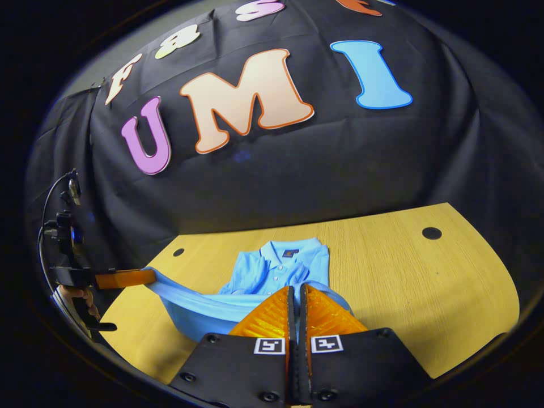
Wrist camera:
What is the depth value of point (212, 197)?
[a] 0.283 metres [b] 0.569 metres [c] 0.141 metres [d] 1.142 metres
b
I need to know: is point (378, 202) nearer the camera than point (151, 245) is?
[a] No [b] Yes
b
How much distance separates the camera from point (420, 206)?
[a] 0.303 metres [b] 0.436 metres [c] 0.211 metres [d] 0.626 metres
b
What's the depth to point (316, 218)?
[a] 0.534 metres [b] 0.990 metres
a
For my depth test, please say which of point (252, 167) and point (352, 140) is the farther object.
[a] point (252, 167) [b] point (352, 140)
a
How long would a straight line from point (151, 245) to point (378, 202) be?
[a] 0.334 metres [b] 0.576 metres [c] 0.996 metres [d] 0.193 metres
c
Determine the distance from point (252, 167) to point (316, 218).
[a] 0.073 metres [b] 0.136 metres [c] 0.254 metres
c
